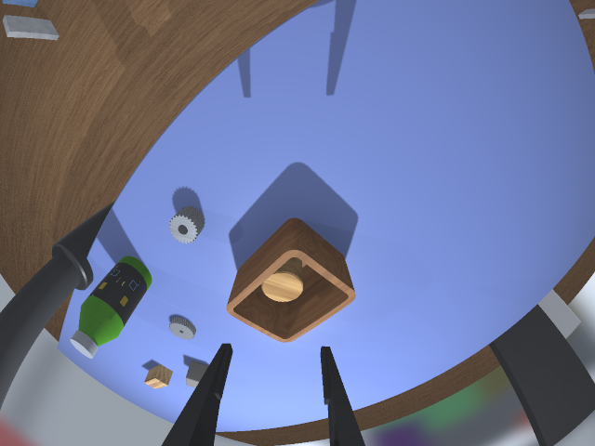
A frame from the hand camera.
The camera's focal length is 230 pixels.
(1) How far is the gear near column 182, row 328 in front of your fingers, counting only the gripper's forward direction?
Solution: ~5 inches
(2) Seen from my wrist camera, is the block near column 158, row 376 above or below my line, and how far?
Solution: down 12 inches
(3) Suppose you drive the end effector forward by 4.2 inches. Would you still come up short of the bottle?
Solution: no
(4) move needed by the fingertips to reach the cube near column 195, row 373, gripper frame
Solution: left 7 inches, down 10 inches, forward 5 inches
(5) Tell me whether the block near column 158, row 376 sits left of the fingers.
Solution: yes
(6) left or right for the gear near column 190, row 221
Solution: left
(7) Determine the axial distance between the fingertips and the block near column 158, row 376.
Solution: ~5 inches
(8) Where is pixel column 286, row 206 relative to my fingertips, in my own frame?
Solution: right 0 inches, up 2 inches, forward 5 inches
